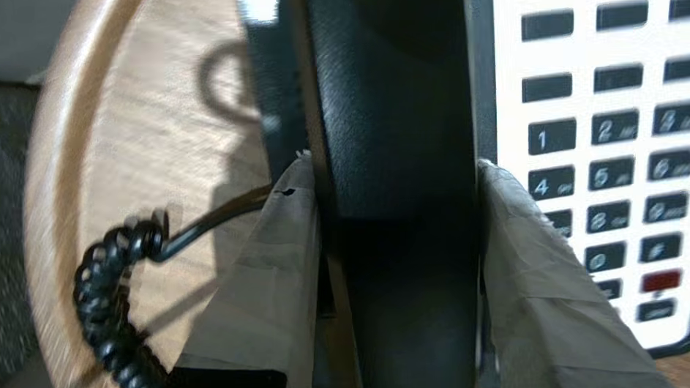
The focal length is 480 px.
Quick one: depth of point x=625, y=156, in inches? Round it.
Looks like 6 in.

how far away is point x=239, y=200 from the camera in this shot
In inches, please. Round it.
Roughly 8 in from the viewpoint.

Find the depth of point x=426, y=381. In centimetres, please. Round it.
14 cm.

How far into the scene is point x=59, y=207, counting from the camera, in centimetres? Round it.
The depth is 19 cm.

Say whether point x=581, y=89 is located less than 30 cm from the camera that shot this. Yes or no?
Yes.

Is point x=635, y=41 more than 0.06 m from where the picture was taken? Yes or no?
Yes.

